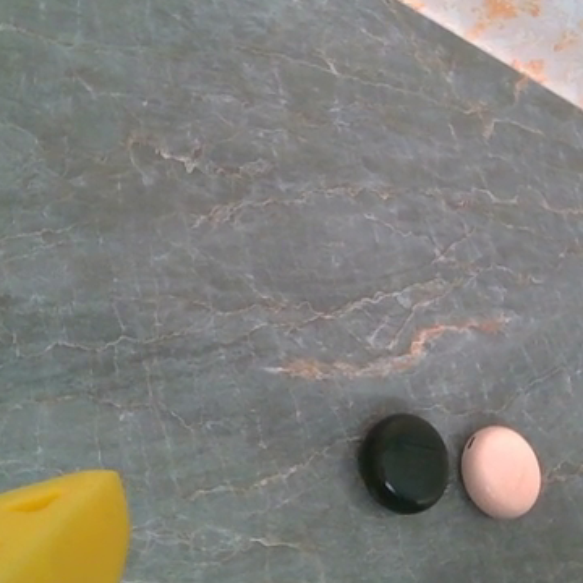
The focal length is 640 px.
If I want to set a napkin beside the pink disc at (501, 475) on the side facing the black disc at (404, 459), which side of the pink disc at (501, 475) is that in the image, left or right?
left
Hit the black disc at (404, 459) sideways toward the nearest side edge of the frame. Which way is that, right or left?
right
